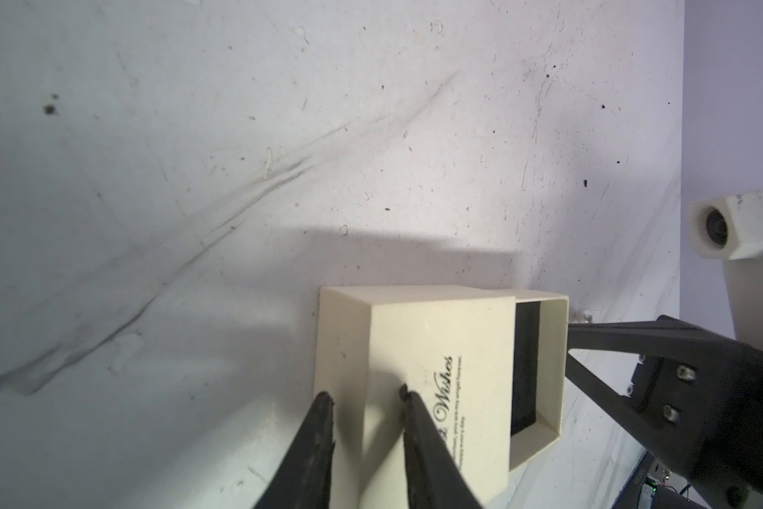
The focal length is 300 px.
depth of the box at pixel [434, 337]
I need it in m. Reply in plain English.
Answer: Maybe 0.10 m.
Which way, and how far, should the hand shift sideways to be centered on the box at pixel [434, 337] in m? Reply in plain English.
Answer: 0.02 m right, approximately.
